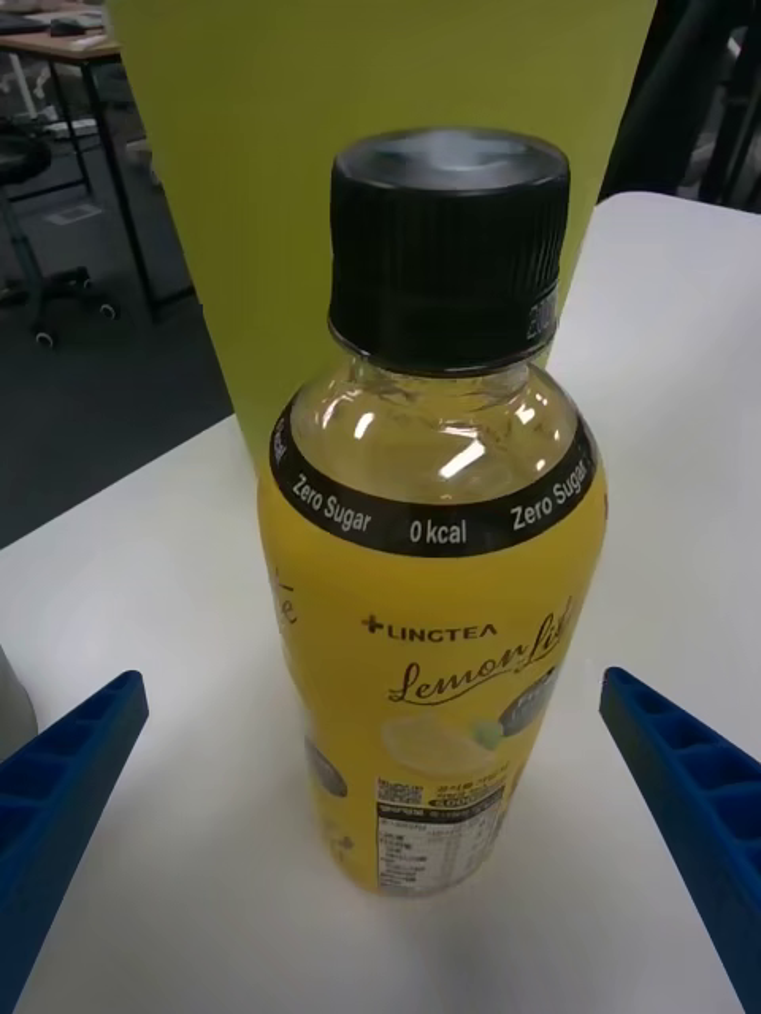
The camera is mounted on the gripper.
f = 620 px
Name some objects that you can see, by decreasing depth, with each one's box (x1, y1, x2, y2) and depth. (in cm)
wooden desk: [0, 5, 193, 318], 149.7 cm
yellow plastic bottle: [258, 130, 607, 895], 8.7 cm

